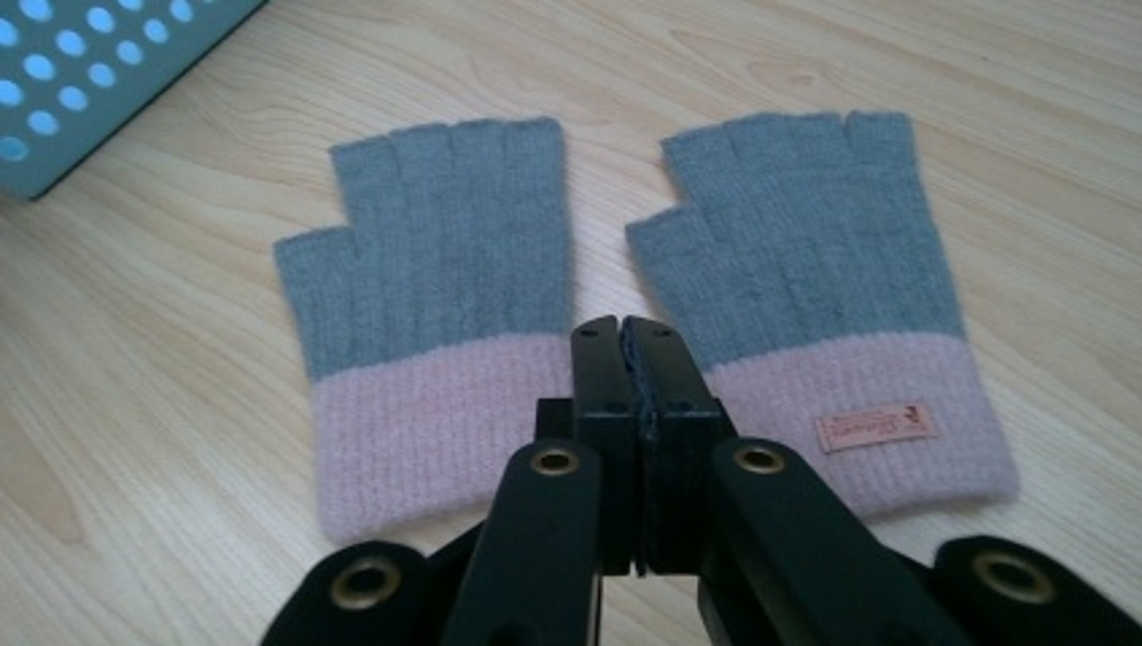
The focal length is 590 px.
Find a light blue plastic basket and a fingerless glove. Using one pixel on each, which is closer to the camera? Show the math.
Light blue plastic basket: at (84, 82), depth ≈ 23.7 cm
Fingerless glove: at (434, 270), depth ≈ 20.6 cm
Comparison: 20.6 < 23.7
Answer: fingerless glove
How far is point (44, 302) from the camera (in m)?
0.222
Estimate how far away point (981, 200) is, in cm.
21.8
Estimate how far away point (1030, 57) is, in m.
0.247
